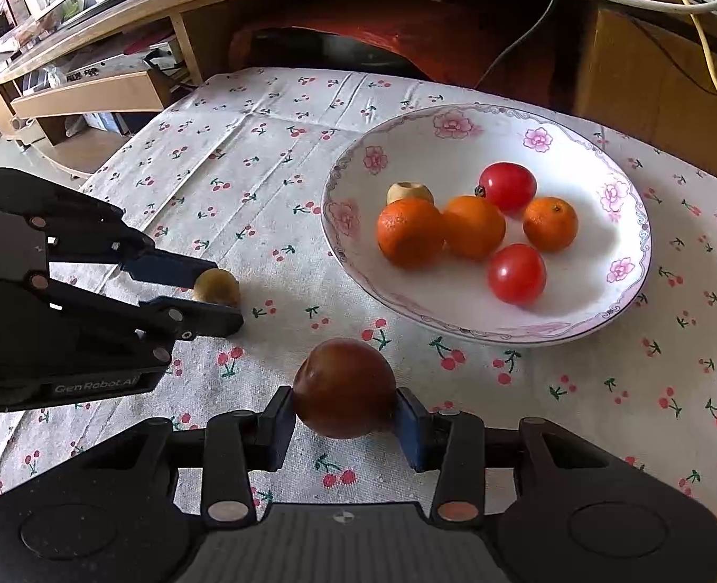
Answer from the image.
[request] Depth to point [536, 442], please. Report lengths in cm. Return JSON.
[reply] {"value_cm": 7.5}
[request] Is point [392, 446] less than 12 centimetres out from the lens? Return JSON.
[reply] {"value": false}
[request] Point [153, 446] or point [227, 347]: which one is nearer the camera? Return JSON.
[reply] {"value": "point [153, 446]"}
